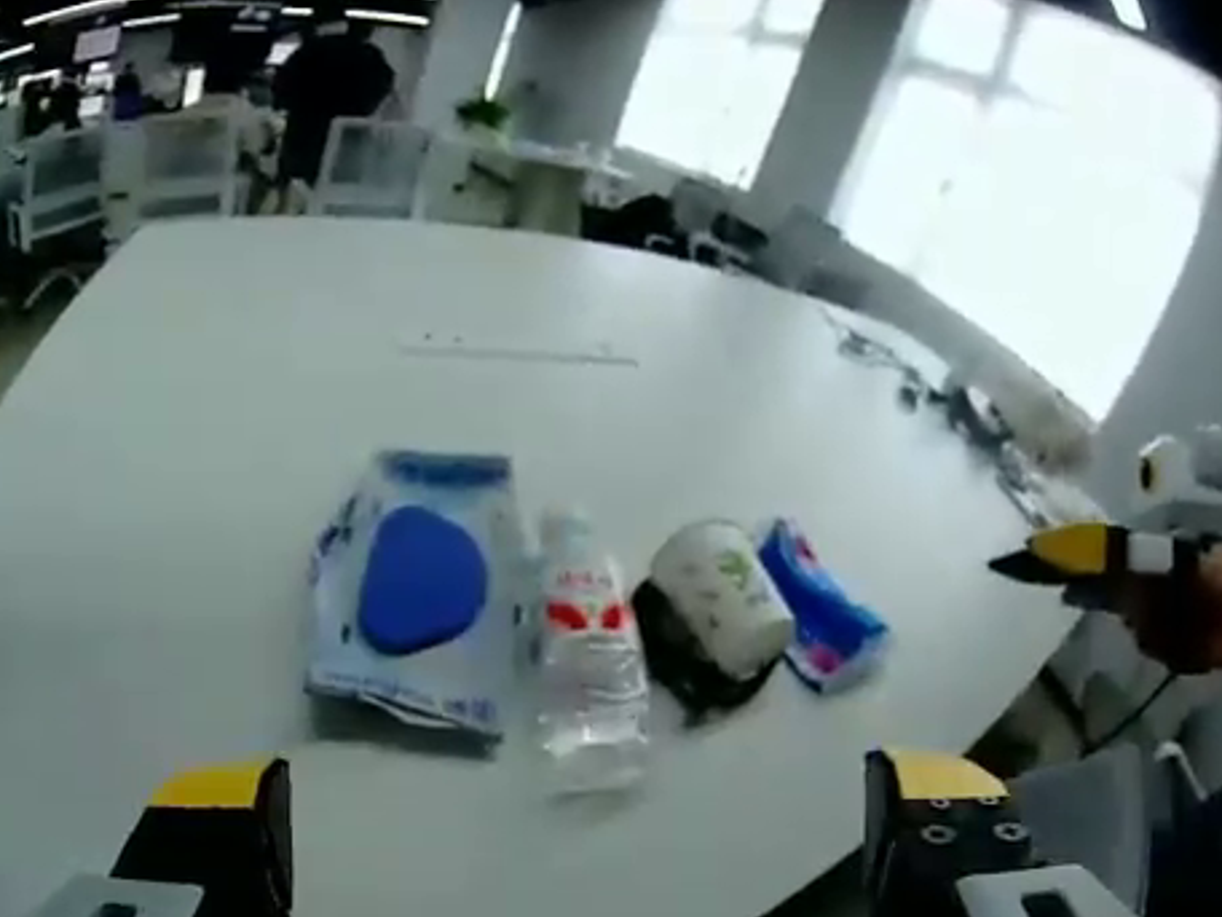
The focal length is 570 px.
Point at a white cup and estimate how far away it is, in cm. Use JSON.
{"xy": [706, 569], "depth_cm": 32.5}
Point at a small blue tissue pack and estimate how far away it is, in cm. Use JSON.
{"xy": [419, 564], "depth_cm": 33.9}
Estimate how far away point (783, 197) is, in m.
2.692
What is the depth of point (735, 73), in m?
2.735
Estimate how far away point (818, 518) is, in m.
0.535
